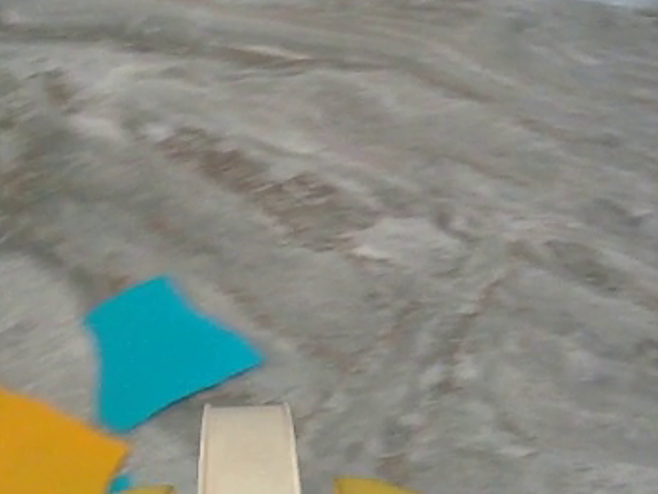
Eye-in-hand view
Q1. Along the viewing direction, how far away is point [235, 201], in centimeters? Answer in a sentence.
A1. From where the picture was taken, point [235, 201] is about 37.7 cm away.

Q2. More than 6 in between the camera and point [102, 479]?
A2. yes

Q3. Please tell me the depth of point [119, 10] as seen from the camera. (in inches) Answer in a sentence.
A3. Along the camera's viewing axis, point [119, 10] is 18.0 in out.

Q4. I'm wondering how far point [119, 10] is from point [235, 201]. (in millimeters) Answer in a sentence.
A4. Point [119, 10] lies at a distance from point [235, 201] of about 172 mm.

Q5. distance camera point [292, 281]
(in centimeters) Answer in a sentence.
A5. Point [292, 281] sits 35.3 cm from the camera.

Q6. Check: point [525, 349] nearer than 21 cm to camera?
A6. no

